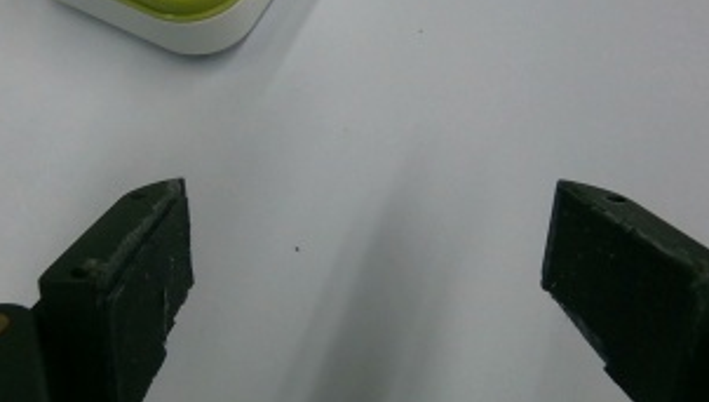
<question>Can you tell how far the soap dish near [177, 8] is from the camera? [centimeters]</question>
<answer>Roughly 15.8 cm from the viewpoint.</answer>
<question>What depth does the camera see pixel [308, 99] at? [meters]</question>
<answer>Estimated at 0.188 m.</answer>
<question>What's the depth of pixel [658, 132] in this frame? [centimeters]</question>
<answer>Roughly 19.3 cm from the viewpoint.</answer>
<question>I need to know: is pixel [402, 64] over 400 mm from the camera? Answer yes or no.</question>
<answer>No</answer>
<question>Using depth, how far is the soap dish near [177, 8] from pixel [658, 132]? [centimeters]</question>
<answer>Roughly 17.6 cm.</answer>
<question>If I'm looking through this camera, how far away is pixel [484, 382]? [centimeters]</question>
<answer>The depth is 16.1 cm.</answer>
